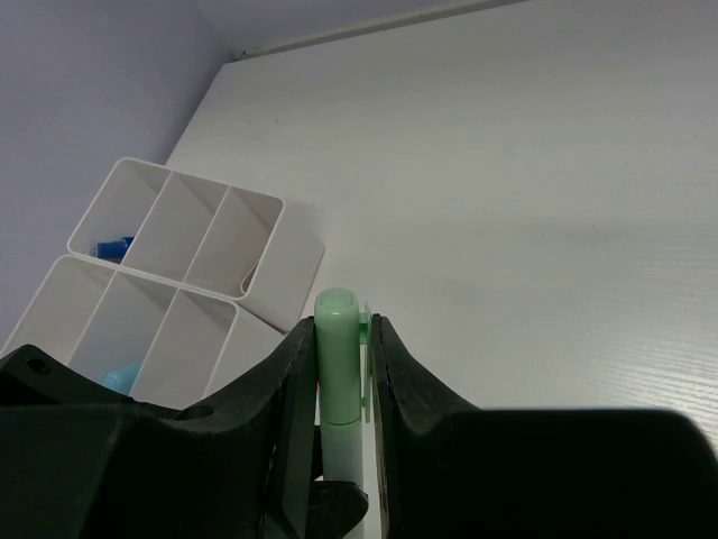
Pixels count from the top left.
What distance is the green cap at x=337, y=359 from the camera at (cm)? 14.0 centimetres
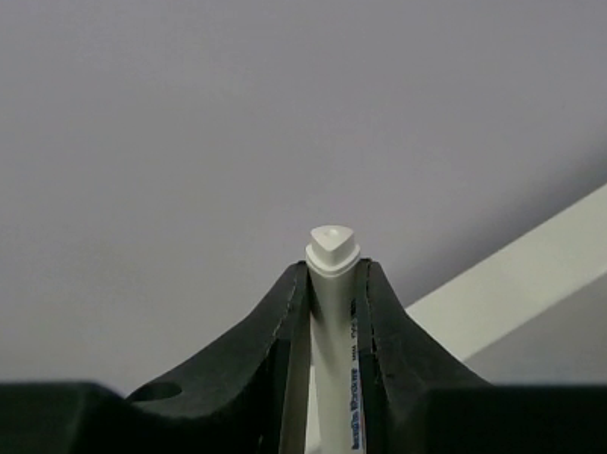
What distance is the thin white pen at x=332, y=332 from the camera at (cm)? 15.9 centimetres
